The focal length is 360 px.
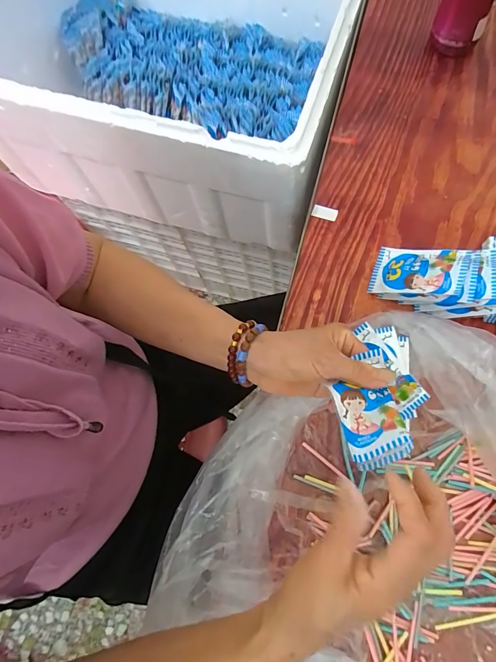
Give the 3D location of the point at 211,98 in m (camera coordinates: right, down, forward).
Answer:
(-0.057, -0.416, 0.691)

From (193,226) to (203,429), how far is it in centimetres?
37.2

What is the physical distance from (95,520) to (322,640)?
0.838 ft

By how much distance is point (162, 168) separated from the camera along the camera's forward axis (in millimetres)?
574

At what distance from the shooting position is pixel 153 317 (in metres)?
0.36

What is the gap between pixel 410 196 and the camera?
462 millimetres

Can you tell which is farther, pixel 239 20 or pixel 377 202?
pixel 239 20

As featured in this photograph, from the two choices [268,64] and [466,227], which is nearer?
[466,227]

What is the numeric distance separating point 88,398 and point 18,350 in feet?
0.30

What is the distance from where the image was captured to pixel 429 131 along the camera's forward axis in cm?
49.3

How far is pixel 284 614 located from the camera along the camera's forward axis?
22.0 cm

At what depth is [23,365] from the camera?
0.828 ft

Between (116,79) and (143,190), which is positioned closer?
(143,190)

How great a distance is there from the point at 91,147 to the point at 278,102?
32.1cm

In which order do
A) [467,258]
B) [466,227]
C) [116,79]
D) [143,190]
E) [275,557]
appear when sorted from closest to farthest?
[275,557] → [467,258] → [466,227] → [143,190] → [116,79]

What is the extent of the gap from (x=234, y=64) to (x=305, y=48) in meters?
0.14

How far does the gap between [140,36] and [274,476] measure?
846mm

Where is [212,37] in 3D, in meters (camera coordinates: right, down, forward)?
(-0.057, -0.549, 0.729)

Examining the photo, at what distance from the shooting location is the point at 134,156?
575mm

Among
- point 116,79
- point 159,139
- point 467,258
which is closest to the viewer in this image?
point 467,258

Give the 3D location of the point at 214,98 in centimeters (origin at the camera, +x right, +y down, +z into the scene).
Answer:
(-5.0, -41.0, 68.1)

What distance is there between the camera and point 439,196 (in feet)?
1.53

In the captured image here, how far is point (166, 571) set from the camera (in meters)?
0.32
